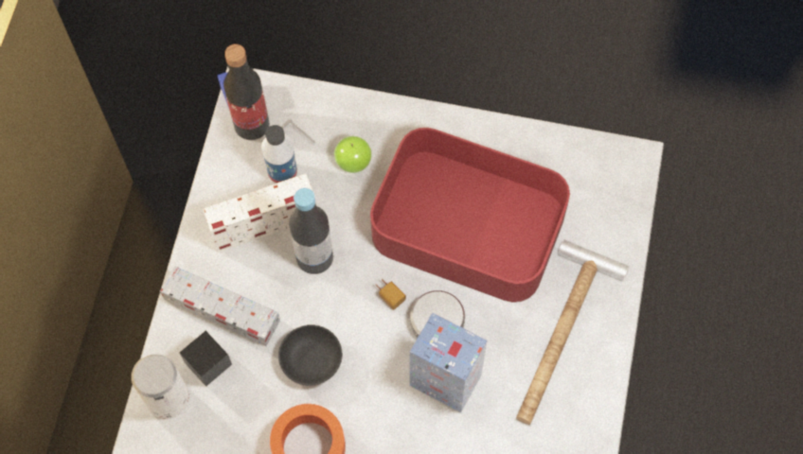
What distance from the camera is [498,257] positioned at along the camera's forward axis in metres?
2.142

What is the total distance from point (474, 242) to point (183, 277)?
0.465 m

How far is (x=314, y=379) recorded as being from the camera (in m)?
2.057

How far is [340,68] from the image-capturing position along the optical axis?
2.990 meters

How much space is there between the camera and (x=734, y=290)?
9.099 ft

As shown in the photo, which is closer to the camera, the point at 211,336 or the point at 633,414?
the point at 211,336

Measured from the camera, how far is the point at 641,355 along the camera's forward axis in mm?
2719

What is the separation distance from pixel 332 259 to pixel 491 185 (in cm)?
28.8

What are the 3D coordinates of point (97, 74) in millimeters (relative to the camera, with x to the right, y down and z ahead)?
(-678, -341, 2989)

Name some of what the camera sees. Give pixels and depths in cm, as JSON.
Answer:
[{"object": "box", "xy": [254, 214], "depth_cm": 208.3}]

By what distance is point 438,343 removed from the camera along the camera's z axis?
75.27 inches

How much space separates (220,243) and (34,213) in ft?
1.364

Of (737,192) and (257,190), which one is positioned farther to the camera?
(737,192)

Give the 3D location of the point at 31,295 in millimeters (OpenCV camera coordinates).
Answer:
(-662, 123, 2402)

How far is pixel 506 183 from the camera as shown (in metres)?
2.194

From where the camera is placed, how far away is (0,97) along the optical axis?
82.67 inches

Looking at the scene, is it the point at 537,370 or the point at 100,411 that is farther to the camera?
the point at 100,411

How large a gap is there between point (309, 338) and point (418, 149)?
1.200 ft
